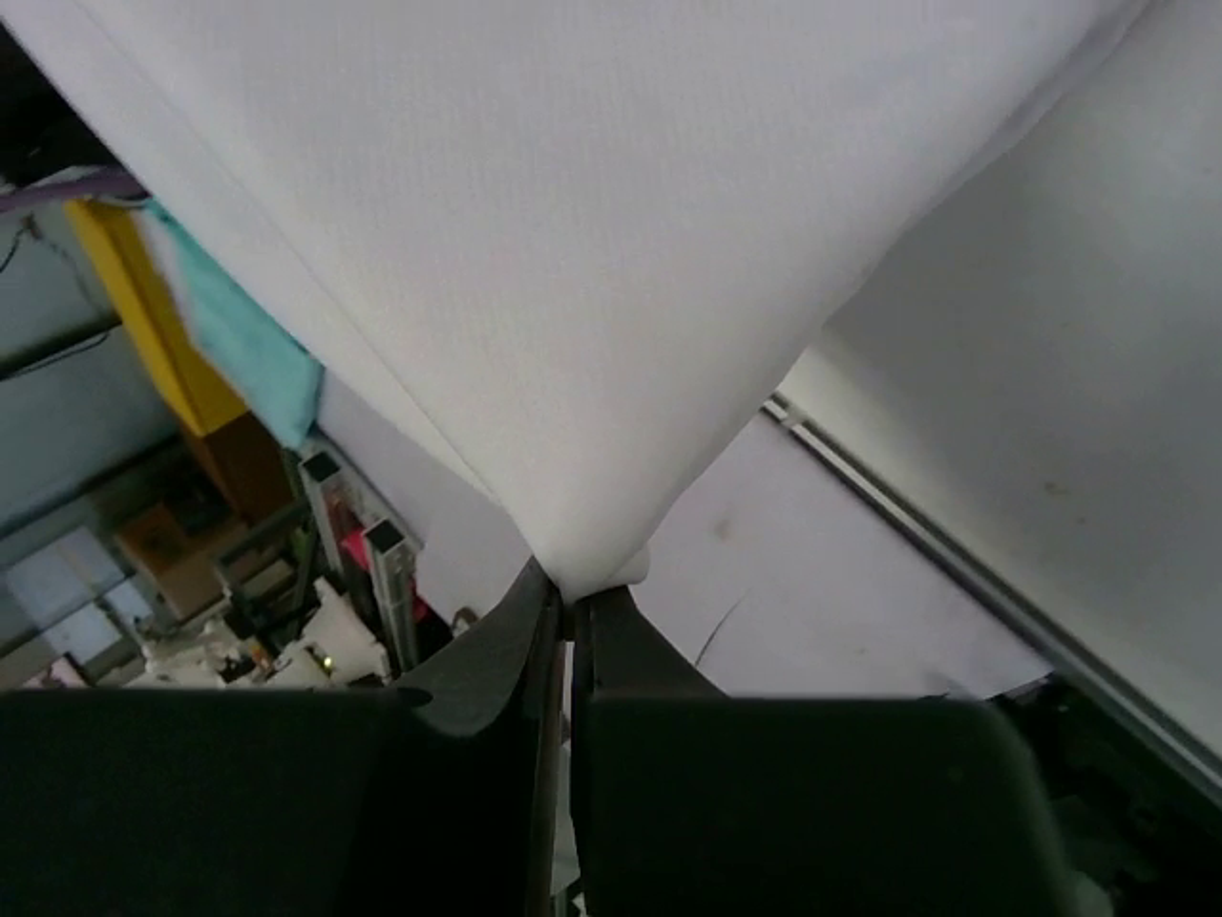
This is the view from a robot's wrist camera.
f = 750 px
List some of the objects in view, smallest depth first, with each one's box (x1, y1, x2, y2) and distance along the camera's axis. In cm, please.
teal cloth: [149, 203, 323, 449], 71.7 cm
cardboard box: [115, 504, 263, 621], 402.5 cm

